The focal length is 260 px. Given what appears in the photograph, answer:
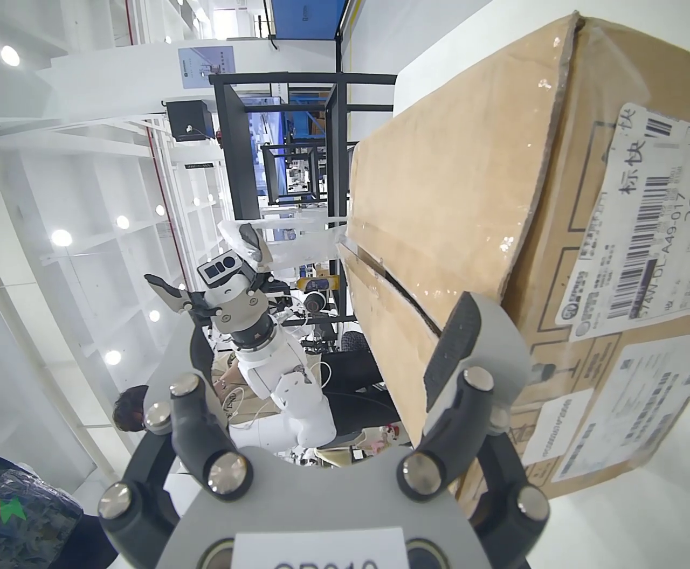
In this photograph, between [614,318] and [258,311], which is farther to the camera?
[258,311]

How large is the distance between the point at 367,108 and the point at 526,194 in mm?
1185

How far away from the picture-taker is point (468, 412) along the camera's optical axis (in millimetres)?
67

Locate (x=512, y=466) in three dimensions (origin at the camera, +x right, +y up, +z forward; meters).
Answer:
(0.050, -0.049, 0.069)

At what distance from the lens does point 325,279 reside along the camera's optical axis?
3.494ft

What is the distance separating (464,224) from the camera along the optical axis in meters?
0.115

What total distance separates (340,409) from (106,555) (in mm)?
714

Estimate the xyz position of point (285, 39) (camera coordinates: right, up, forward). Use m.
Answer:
(-0.615, 3.271, 3.118)

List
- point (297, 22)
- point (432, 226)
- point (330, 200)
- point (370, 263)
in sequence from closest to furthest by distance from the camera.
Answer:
1. point (432, 226)
2. point (370, 263)
3. point (330, 200)
4. point (297, 22)

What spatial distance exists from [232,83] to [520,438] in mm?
917

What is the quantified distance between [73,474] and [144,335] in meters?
2.001

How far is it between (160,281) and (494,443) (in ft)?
1.007

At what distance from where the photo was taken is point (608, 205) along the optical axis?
80 millimetres

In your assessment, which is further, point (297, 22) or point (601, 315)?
point (297, 22)

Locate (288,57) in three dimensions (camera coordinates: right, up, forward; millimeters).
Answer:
(-577, 3030, 3168)

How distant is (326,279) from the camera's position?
1.065 meters

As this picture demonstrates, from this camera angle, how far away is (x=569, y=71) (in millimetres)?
65

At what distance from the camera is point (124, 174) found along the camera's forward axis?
3949 mm

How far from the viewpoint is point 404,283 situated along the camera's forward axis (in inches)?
7.16

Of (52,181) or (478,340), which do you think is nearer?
(478,340)

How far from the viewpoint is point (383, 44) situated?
2.026m

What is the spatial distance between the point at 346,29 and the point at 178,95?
87.73 inches

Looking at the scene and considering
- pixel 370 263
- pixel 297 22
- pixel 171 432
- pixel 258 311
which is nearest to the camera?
pixel 171 432
